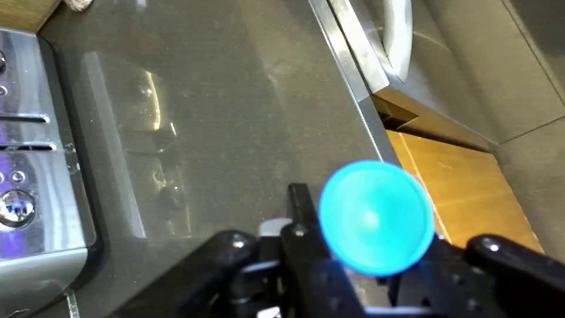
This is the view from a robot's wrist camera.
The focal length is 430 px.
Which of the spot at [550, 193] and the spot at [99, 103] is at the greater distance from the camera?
the spot at [550, 193]
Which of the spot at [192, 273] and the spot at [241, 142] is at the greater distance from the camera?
the spot at [241, 142]
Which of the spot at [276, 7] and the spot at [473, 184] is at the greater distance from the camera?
the spot at [473, 184]
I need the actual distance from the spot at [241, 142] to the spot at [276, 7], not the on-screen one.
4.5 in
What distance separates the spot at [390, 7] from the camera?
15.2 in
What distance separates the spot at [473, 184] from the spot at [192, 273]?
24.1 in
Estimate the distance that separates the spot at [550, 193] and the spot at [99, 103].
38.2 in
